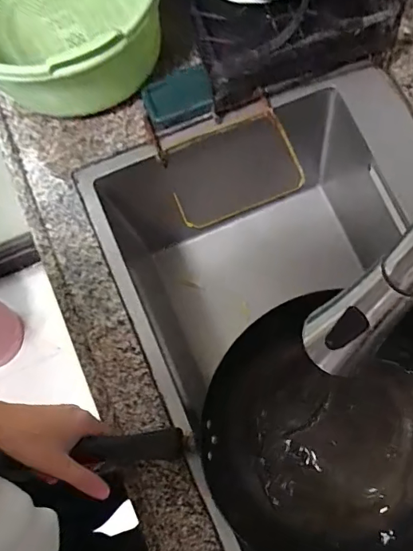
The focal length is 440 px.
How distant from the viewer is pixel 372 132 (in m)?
0.635

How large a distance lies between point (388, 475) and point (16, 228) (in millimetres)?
1575

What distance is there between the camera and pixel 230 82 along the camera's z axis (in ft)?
2.185

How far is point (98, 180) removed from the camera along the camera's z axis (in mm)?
681

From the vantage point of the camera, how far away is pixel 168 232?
2.664ft

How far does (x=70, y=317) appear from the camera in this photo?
600mm

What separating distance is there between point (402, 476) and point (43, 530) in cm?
40.7

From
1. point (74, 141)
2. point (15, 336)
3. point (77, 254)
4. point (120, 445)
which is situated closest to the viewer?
point (120, 445)

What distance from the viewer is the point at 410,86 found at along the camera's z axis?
2.110 feet

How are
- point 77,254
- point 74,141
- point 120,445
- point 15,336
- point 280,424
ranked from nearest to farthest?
point 120,445
point 280,424
point 77,254
point 74,141
point 15,336

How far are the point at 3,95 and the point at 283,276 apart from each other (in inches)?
19.19

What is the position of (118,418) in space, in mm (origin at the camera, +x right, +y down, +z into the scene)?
(-103, 177, 536)

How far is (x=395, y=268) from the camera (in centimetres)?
21.5

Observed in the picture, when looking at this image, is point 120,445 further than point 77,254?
No

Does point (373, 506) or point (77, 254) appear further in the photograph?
point (77, 254)

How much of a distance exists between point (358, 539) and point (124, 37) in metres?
0.665

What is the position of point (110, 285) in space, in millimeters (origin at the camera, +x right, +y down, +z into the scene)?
(-115, 24, 609)

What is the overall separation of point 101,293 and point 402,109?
1.553ft

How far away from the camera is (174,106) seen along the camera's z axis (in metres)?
0.688

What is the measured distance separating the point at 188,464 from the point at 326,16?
54.7 cm

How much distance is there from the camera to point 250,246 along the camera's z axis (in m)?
0.866

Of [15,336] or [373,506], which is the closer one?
[373,506]

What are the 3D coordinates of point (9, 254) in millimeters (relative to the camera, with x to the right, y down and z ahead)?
(-643, -31, 1722)
